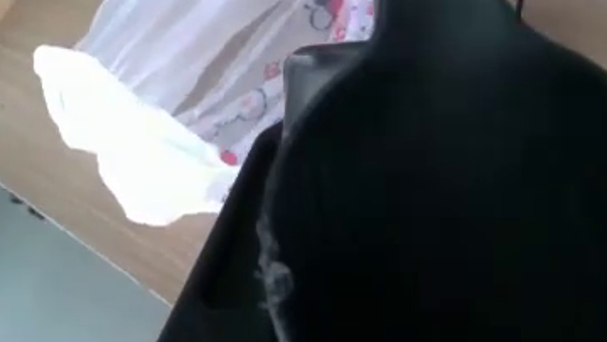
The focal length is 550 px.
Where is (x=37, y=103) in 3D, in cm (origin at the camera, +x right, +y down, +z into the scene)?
(-29.8, -7.7, 63.2)

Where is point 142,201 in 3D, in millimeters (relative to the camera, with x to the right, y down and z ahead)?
(-134, 25, 468)

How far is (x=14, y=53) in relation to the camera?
688mm

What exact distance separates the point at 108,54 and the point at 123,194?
11.9 centimetres

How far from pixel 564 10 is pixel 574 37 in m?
0.028

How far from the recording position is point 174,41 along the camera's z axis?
509 mm

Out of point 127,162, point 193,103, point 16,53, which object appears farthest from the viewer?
point 16,53

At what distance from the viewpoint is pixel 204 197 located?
0.405 meters

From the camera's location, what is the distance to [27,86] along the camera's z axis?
652 millimetres

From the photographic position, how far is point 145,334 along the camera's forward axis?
1.336 m

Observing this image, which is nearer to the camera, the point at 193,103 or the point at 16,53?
the point at 193,103

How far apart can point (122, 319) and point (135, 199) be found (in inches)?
40.55

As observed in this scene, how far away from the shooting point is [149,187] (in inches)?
16.82

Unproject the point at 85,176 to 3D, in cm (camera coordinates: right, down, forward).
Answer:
(-21.5, 0.4, 55.6)

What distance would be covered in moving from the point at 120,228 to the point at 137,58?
0.154 meters

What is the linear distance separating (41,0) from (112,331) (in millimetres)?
927

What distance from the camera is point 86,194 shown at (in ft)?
1.787

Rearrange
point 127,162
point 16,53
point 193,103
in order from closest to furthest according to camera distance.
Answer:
point 127,162
point 193,103
point 16,53

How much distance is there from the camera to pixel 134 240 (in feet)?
1.629

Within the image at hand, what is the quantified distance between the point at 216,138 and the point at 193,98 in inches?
2.18

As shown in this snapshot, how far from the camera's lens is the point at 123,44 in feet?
1.571
